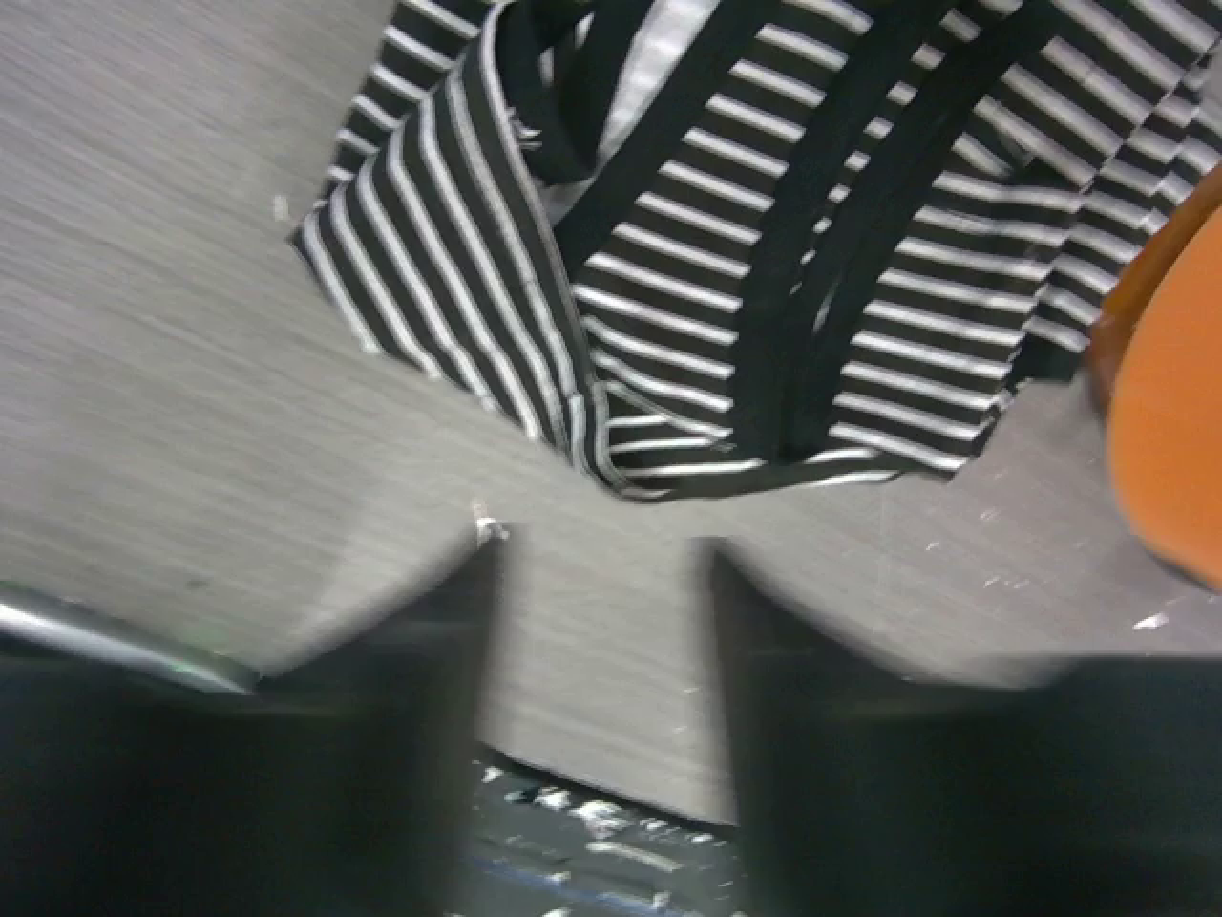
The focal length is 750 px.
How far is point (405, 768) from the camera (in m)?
0.066
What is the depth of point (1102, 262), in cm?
21.5
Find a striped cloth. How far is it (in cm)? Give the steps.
Pixel: (825, 258)
Endpoints: (298, 250), (1138, 250)
Size in the image = 1138 − 298 = 840 px
Physical size ≈ 23.4 cm
Depth = focal length × physical size ÷ size in the image = 750 × 23.4 ÷ 840 = 20.9 cm
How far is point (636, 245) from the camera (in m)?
0.199
